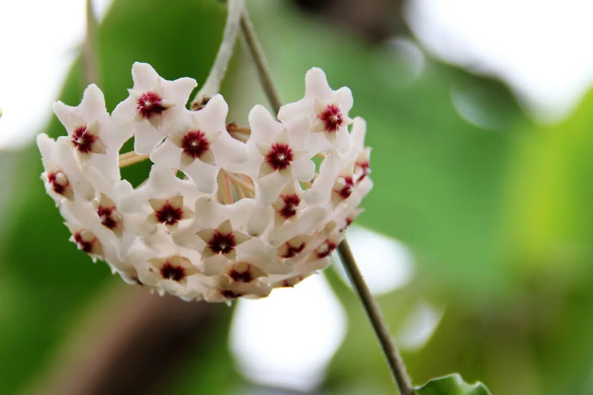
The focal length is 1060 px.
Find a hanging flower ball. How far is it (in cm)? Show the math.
Pixel: (217, 191)
Endpoints: (44, 181), (367, 191)
Size in the image = √((367 − 44)² + (191 − 181)²) = 323 px
Actual size ≈ 5.7 cm
Distance from the camera = focal length × actual size / size in the image = 1060 × 5.7 / 323 = 18.7 cm
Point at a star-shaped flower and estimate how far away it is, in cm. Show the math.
Pixel: (276, 153)
Endpoints: (262, 106), (275, 199)
Size in the image = √((275 − 262)² + (199 − 106)²) = 94 px
Actual size ≈ 1.6 cm
Distance from the camera = focal length × actual size / size in the image = 1060 × 1.6 / 94 = 18.0 cm
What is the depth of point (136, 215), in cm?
18.4
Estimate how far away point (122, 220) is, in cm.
18.5
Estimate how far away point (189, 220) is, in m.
0.186
